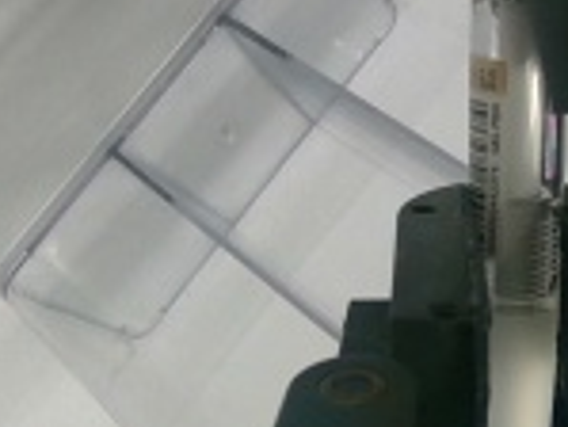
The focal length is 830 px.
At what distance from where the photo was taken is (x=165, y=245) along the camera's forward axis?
0.240 m

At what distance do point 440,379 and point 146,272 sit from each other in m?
0.171

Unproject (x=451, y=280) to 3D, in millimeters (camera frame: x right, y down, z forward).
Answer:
(17, 7, 81)

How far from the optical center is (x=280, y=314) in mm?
298

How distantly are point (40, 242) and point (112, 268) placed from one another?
26 mm

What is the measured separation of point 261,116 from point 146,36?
0.158ft

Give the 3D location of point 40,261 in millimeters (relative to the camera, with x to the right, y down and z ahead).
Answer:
(-57, 11, 213)

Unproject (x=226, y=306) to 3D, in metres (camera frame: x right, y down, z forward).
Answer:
(-0.017, 0.030, 0.275)

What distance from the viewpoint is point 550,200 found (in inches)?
3.14

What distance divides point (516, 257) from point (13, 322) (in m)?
0.163

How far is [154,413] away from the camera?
0.279 meters

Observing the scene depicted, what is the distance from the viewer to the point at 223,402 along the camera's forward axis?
0.303 meters

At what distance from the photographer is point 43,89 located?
0.188 m

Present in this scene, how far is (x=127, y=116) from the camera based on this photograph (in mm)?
206

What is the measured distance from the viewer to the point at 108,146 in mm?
207

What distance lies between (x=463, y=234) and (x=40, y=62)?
12.3 cm

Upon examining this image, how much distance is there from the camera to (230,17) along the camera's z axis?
20.6cm
